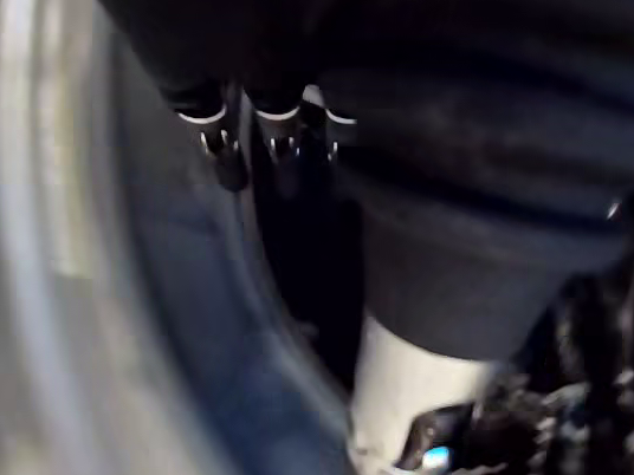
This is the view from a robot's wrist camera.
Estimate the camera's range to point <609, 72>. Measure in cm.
Somewhere near 3.9 centimeters.
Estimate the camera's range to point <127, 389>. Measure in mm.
Depth: 99 millimeters.
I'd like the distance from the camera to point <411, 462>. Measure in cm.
Approximately 7.3 centimeters.
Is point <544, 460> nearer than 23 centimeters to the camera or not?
Yes
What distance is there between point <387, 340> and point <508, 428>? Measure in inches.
Just about 3.1 inches.
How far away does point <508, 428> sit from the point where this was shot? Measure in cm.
10.9 centimeters, roughly.
